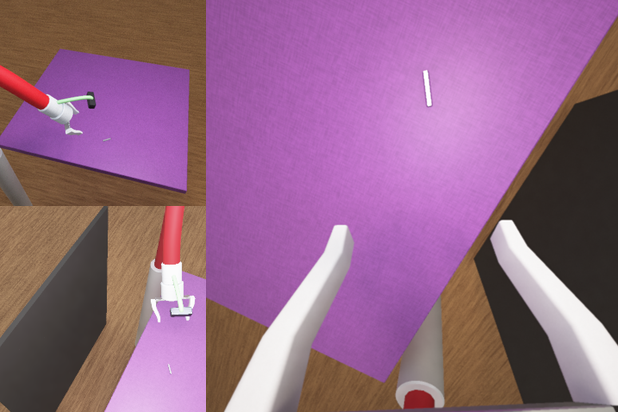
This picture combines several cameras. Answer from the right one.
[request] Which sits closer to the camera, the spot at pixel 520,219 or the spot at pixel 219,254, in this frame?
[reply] I'd say the spot at pixel 219,254.
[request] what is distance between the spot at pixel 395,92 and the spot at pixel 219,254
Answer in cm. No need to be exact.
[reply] About 41 cm apart.
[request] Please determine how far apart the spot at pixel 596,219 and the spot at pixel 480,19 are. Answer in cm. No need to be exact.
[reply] About 58 cm apart.
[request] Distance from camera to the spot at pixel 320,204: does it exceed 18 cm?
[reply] yes
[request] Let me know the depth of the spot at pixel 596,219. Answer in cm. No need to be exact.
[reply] Somewhere near 55 cm.
